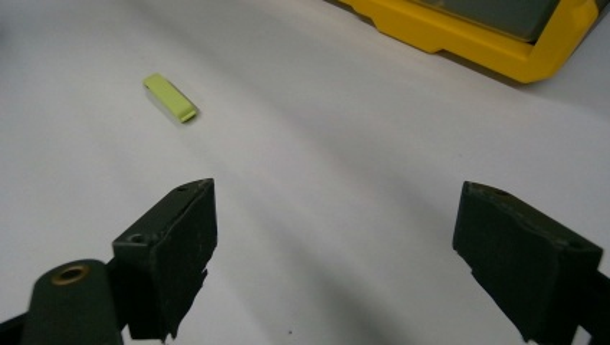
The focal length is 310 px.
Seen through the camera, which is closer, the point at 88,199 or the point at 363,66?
the point at 88,199

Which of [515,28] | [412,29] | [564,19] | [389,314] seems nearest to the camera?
[389,314]

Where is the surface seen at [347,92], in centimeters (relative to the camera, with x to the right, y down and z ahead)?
(3.0, -5.7, 22.4)

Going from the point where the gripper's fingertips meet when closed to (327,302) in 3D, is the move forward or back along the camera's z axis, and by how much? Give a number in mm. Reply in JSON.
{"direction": "forward", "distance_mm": 35}

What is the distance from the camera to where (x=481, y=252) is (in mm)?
86

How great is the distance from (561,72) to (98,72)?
1.184ft

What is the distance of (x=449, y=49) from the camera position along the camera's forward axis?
0.223 m

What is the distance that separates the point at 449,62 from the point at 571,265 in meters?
0.202

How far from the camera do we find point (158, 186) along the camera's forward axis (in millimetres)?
197

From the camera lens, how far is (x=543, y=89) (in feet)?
0.674

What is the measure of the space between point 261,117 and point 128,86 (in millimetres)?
123

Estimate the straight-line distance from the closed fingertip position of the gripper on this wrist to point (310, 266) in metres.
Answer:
0.062

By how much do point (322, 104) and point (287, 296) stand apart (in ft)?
0.428

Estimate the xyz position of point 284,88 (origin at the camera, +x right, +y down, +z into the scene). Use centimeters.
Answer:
(-1.5, -6.3, 23.4)

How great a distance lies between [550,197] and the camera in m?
0.164

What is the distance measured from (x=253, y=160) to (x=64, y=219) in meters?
0.121

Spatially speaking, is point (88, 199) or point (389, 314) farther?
point (88, 199)

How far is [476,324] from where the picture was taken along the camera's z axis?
13.6 centimetres

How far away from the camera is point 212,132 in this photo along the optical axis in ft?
0.710

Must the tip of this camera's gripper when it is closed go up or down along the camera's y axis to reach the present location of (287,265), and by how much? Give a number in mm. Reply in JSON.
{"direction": "down", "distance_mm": 41}

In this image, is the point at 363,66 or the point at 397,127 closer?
the point at 397,127

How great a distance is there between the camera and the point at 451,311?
140 millimetres

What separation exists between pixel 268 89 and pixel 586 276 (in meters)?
0.209

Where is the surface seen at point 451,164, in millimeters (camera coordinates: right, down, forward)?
(85, -4, 182)

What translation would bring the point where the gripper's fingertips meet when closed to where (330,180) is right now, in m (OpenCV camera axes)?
(0.006, -0.002, 0.073)

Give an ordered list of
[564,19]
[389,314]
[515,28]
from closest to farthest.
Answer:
[389,314] < [564,19] < [515,28]

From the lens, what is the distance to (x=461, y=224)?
0.095 m
